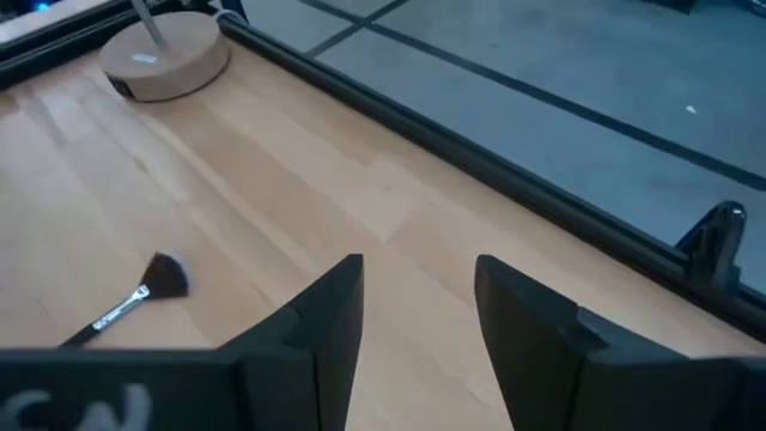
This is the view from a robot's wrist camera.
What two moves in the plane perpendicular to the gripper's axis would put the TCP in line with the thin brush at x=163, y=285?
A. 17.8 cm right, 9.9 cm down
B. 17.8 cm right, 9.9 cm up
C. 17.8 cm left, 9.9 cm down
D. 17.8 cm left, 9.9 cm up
C.
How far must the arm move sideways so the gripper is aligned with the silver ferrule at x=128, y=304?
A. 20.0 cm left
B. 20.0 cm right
A.
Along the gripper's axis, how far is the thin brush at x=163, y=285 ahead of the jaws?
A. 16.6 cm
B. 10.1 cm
A.
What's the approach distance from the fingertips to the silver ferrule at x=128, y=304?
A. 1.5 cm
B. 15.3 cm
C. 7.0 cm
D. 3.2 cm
B.
